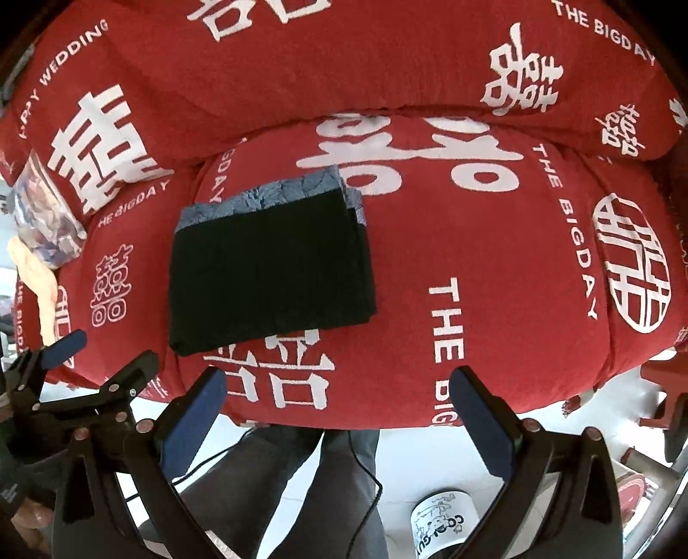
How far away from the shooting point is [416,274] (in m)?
0.336

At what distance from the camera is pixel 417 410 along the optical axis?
0.337 meters

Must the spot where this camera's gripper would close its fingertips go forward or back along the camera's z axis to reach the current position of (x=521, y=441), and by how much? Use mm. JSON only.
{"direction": "back", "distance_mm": 67}

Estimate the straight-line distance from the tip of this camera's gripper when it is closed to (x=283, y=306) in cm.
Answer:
17.2

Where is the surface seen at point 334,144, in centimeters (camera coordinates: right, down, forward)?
(-0.7, -25.6, 40.4)

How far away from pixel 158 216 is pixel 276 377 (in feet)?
1.420

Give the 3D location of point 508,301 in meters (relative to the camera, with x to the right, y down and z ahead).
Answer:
(0.231, 0.011, 0.308)

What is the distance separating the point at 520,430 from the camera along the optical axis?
66mm

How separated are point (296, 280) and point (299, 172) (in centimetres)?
21.9

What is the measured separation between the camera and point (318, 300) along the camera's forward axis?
281mm

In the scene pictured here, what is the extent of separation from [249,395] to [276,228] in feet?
0.838

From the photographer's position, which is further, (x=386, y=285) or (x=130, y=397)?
(x=386, y=285)

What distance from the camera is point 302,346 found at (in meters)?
0.352

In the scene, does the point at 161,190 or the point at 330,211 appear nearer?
the point at 330,211

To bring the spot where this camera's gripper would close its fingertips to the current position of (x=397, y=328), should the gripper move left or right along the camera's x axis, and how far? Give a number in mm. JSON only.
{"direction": "right", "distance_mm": 75}

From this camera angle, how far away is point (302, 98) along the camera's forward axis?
350 mm

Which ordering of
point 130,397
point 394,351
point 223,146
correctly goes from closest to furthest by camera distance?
point 130,397, point 394,351, point 223,146

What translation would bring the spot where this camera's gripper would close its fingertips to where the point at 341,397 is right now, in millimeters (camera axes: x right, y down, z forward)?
(3, 108, 219)

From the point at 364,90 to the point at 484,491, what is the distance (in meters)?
1.208

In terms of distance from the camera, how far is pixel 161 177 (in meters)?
0.484

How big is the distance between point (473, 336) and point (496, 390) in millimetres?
95

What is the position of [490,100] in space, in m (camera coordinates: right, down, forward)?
(0.264, -0.335, 0.310)

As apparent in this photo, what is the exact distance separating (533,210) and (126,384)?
51.3cm

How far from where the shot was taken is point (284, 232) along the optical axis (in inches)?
12.06

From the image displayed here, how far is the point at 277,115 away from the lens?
0.391 m

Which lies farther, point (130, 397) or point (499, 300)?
point (499, 300)

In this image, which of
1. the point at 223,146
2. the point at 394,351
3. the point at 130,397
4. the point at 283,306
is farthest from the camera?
the point at 223,146
